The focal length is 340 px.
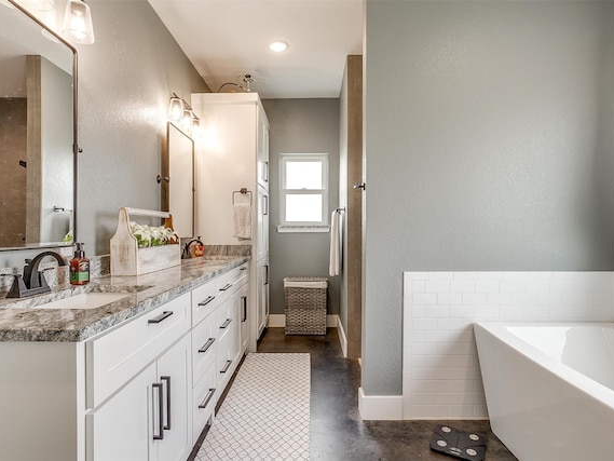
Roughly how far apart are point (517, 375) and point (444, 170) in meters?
1.11

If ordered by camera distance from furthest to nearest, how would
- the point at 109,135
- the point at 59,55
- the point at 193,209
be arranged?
the point at 193,209 → the point at 109,135 → the point at 59,55

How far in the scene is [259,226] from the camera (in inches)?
127

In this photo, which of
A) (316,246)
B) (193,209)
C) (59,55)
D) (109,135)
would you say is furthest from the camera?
(316,246)

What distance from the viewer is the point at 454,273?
197cm

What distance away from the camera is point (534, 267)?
77.8 inches

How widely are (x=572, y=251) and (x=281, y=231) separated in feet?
8.87

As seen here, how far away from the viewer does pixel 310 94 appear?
3.82 metres

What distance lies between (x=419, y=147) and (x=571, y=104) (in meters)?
0.92

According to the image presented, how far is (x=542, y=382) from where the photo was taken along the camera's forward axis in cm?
134

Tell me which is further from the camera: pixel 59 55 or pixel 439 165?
pixel 439 165

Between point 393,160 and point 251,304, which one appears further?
point 251,304

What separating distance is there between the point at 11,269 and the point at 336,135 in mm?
3271

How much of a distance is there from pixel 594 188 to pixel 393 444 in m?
1.84

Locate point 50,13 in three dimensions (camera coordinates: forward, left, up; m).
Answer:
(1.46, 1.11, 0.94)

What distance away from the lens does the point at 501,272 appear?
1.97 meters

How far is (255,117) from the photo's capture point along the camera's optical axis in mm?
3092

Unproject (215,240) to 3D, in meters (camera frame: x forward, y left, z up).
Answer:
(3.10, 0.84, -0.09)

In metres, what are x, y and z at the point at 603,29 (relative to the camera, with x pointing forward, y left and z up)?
(1.93, -1.71, 1.16)

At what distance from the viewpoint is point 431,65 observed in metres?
1.95

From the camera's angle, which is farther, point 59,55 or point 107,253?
point 107,253

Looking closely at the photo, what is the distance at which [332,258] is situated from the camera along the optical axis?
332cm

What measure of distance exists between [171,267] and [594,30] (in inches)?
115
